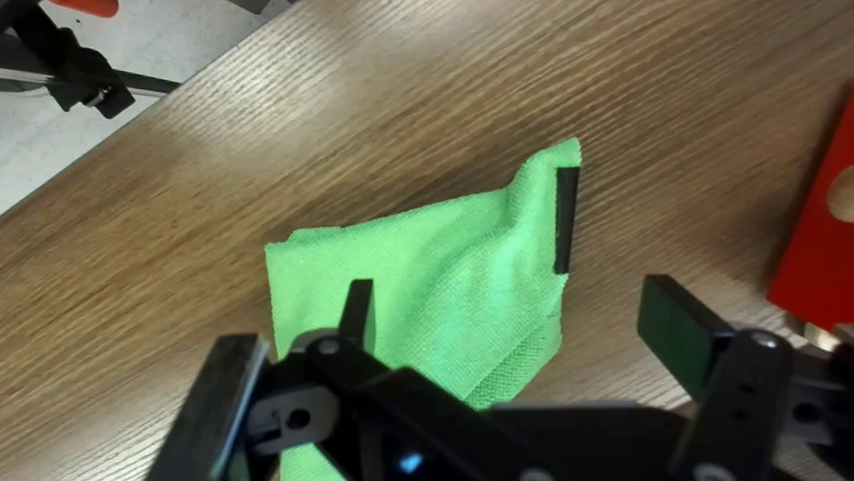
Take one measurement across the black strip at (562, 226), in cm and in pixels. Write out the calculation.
Physical span ≈ 5.3 cm
Opposite edges: (558, 274), (568, 167)
Apparent span = sqrt((568 - 558)^2 + (274 - 167)^2) = 107 px
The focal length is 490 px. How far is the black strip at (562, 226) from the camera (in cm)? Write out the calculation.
Distance = focal length * physical span / apparent span = 490 * 5.3 / 107 = 24.3 cm
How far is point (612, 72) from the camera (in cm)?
23.2
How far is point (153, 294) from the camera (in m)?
0.26
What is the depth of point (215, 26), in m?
0.91
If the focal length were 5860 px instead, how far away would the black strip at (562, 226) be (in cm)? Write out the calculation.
Distance = focal length * physical span / apparent span = 5860 * 5.3 / 107 = 290.3 cm
